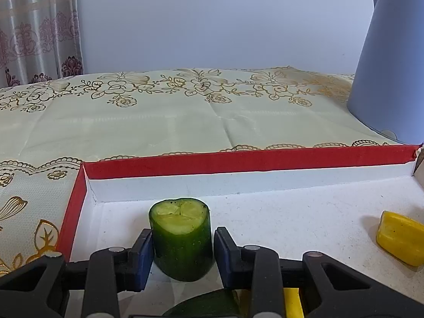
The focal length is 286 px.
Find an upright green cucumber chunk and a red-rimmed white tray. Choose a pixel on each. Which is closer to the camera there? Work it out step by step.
Upright green cucumber chunk: pixel (180, 243), depth ~ 13.3 cm
Red-rimmed white tray: pixel (248, 160), depth ~ 20.2 cm
Compare the depths: 13.3 < 20.2
Closer: upright green cucumber chunk
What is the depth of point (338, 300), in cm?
6.1
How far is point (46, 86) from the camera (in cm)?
39.4
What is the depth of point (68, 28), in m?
1.00
